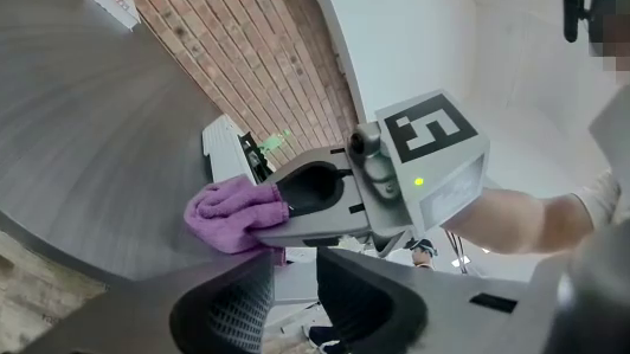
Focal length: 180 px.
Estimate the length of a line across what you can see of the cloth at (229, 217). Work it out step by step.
True span ≈ 7.2 cm
Edge pixels: (203, 241), (270, 182)
Span in pixels = √((270 - 203)² + (241 - 182)²) = 89 px
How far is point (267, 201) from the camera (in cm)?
14.1
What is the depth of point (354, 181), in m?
0.14
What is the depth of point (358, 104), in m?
1.03
